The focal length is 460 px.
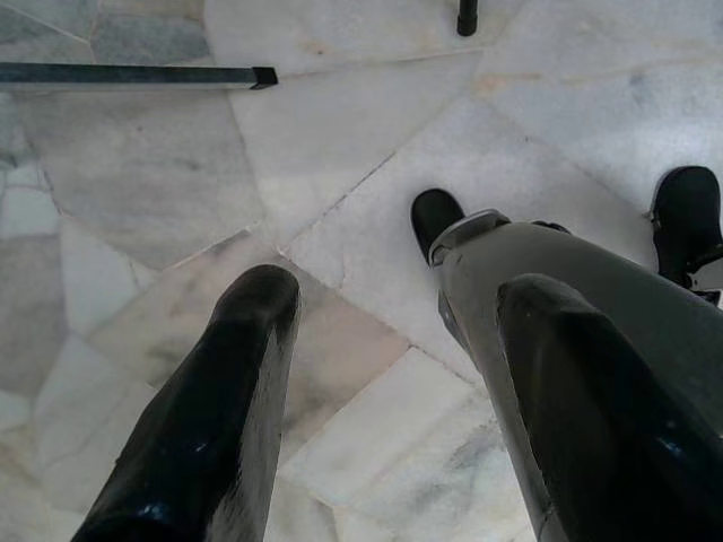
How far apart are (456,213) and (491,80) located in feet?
0.566

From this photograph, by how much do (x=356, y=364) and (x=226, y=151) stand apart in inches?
13.74

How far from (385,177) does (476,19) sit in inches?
8.58

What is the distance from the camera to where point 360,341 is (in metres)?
0.658

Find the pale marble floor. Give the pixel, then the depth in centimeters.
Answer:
(339, 146), 61.1 centimeters

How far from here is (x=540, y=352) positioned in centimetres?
8.2

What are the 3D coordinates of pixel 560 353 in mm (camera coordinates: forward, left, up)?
(74, -32, -14)

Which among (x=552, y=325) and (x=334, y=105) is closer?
(x=552, y=325)

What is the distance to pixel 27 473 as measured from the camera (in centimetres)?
79.4

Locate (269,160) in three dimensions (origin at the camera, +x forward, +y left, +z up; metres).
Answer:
(0.624, 0.132, 0.149)

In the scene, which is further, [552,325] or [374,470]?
[374,470]

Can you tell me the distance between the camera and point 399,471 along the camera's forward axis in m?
0.694

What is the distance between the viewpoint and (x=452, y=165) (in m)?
0.602

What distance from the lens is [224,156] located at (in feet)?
2.066

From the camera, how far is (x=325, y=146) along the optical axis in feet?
2.010

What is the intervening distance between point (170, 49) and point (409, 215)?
391mm

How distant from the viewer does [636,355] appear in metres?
0.068

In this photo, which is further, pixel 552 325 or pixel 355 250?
pixel 355 250
